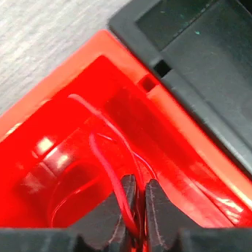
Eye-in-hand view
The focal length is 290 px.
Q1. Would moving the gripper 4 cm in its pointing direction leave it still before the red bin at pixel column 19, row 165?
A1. no

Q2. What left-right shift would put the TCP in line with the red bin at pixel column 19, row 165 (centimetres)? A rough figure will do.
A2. 7 cm to the left

